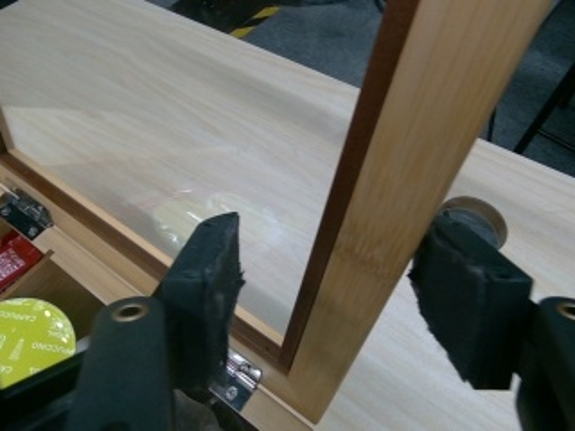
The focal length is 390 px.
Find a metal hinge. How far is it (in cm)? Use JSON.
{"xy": [24, 212], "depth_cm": 20.7}
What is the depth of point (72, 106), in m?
0.356
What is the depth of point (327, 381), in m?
0.133
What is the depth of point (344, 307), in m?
0.110
